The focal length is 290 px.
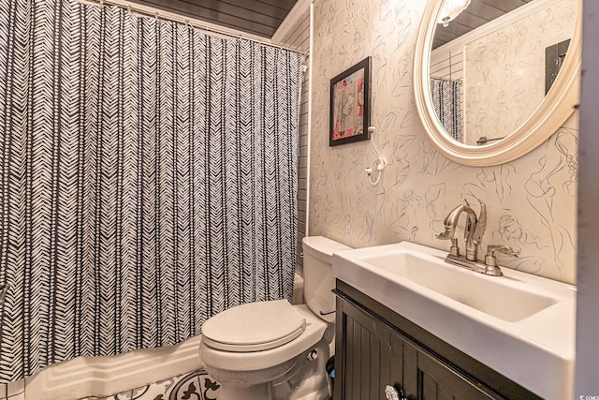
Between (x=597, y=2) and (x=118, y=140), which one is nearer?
(x=597, y=2)

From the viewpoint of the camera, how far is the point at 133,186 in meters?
1.41

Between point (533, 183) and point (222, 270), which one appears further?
point (222, 270)

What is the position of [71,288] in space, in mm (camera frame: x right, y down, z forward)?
(-1048, 405, 1322)

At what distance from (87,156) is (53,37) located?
1.74 feet

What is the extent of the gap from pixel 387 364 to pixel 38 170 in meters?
1.56

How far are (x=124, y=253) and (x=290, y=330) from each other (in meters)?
0.89

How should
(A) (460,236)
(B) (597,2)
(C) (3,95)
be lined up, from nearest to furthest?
(B) (597,2) < (A) (460,236) < (C) (3,95)

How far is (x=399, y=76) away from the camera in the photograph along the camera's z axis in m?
1.18

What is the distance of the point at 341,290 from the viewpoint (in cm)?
92

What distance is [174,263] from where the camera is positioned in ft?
4.94

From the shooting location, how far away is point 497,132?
0.85 m

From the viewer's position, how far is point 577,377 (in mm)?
245

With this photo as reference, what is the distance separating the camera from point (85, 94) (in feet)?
4.40

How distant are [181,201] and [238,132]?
0.49m

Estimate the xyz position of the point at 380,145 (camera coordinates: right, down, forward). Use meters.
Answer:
(0.36, -0.24, 1.28)

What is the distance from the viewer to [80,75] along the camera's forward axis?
4.34 feet

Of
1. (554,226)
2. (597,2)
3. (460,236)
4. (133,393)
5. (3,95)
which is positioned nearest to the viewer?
(597,2)

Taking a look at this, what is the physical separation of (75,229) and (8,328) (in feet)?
1.51

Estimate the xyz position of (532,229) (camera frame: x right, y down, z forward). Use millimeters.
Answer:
(624, 78, 771)

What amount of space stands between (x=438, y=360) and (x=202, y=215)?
1.29 m

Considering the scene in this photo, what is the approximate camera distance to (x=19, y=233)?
4.04 ft

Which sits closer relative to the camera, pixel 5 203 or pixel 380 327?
pixel 380 327
